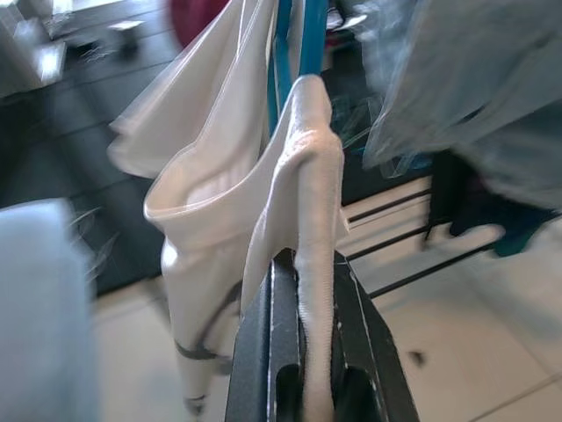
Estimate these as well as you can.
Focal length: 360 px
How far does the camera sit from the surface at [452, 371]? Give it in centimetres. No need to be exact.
79
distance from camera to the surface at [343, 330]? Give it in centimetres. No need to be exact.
7
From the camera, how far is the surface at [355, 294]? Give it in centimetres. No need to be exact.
8
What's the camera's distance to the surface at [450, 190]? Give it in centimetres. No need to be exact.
79
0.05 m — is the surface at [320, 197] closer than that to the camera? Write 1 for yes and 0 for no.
0
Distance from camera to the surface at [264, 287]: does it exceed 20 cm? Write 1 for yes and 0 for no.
0
